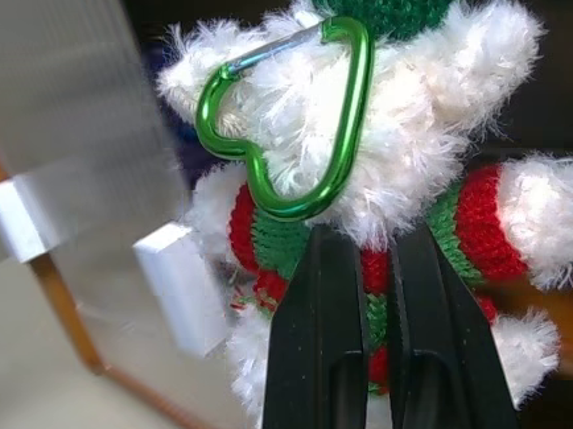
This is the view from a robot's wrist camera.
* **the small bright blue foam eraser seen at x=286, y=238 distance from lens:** not visible
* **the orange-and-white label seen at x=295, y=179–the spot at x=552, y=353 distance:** not found
* **green carabiner (x, y):** x=293, y=126
* **3D distance between the spot at x=223, y=136 and the spot at x=322, y=58:** 1.0in
* **range to the spot at x=361, y=99:** 3.4in
